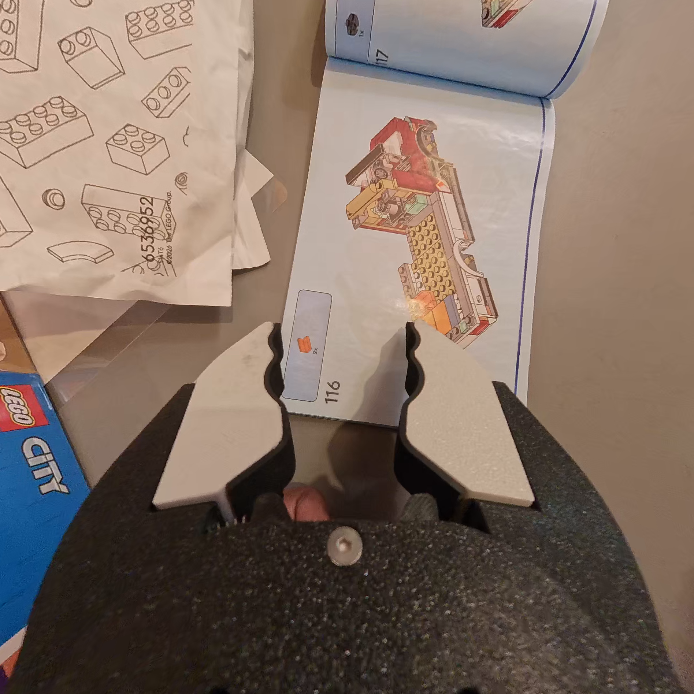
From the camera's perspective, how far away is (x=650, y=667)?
0.041m

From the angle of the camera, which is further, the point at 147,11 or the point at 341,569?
the point at 147,11

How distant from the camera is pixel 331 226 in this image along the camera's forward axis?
15.3 centimetres

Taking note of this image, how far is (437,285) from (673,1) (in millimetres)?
244

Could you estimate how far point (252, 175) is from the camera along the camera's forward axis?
15.6cm

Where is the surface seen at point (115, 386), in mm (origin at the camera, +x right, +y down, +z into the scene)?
(-111, 19, 142)

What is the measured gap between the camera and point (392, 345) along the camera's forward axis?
15.0cm

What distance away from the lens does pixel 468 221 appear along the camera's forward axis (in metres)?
0.157

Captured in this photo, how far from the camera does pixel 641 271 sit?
164 millimetres

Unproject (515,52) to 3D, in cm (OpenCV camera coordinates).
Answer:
(8.2, -14.2, 14.1)

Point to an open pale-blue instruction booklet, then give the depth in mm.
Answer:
(375, 260), 153 mm

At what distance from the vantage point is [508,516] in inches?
2.27

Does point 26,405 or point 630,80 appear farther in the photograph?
point 630,80

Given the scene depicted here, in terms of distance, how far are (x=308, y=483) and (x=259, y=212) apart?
0.457 ft

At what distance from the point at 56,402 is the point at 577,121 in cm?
31.5

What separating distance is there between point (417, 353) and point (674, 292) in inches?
6.79

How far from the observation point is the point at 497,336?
0.503 feet
